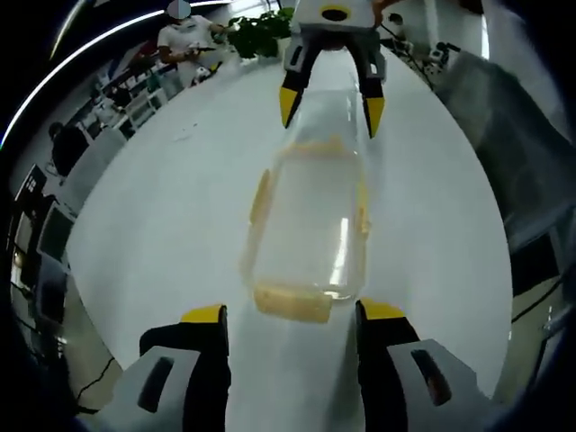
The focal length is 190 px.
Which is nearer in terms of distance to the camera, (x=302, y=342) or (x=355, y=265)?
(x=302, y=342)

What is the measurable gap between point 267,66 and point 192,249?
0.79 metres

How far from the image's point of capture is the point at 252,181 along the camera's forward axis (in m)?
0.24

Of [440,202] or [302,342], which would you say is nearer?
[302,342]

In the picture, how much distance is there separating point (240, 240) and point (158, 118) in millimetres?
807

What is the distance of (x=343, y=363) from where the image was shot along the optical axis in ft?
0.38

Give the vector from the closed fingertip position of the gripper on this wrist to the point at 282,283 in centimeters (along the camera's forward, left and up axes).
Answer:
(3.9, 0.7, -0.8)

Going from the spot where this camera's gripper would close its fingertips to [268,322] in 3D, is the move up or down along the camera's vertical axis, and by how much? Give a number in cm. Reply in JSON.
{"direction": "down", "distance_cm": 4.0}

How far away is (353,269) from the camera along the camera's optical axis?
157 mm

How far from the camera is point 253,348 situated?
134mm

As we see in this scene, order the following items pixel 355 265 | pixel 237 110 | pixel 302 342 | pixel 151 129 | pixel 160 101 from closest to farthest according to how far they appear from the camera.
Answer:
pixel 302 342, pixel 355 265, pixel 237 110, pixel 151 129, pixel 160 101

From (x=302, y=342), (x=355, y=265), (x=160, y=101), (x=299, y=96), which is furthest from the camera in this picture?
(x=160, y=101)

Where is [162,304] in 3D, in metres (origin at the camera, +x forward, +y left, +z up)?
(0.168, 0.153, -0.103)

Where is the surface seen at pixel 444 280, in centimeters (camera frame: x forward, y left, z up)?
(12.9, -14.1, -5.9)

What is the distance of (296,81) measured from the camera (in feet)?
0.56

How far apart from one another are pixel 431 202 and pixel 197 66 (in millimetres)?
1478

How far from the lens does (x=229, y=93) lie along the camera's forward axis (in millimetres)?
481

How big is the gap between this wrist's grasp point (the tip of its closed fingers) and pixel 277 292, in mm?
33

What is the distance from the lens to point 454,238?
5.73 inches

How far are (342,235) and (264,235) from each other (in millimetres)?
78

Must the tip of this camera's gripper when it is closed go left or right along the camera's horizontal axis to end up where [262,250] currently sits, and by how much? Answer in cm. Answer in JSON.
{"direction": "left", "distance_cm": 2.7}

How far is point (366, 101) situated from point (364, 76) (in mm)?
30

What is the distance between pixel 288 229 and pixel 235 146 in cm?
18.7

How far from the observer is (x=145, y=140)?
48.0cm

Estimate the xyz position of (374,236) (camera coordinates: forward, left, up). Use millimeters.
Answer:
(169, -78, -18)

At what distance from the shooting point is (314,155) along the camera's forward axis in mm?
241

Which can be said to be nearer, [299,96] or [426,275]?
[426,275]
